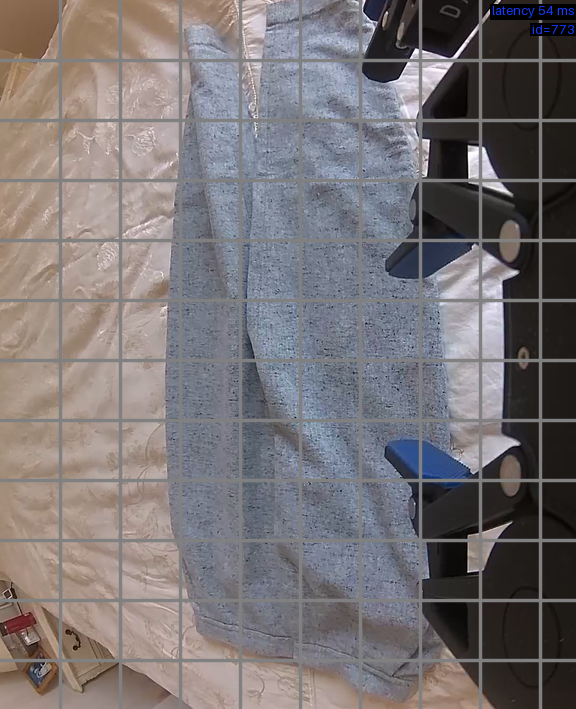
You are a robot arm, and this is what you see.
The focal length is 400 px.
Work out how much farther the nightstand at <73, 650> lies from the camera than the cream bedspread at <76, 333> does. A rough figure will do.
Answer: about 50 cm
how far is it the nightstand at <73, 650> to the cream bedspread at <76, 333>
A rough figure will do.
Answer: about 143 cm
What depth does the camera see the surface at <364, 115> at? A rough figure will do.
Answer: about 34 cm
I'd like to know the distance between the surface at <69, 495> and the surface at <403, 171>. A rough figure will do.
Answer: about 75 cm
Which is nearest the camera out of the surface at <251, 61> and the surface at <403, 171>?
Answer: the surface at <403, 171>
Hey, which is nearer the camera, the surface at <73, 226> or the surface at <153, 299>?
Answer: the surface at <153, 299>
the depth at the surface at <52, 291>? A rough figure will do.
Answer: about 65 cm
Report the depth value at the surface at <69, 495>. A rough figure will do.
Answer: about 64 cm
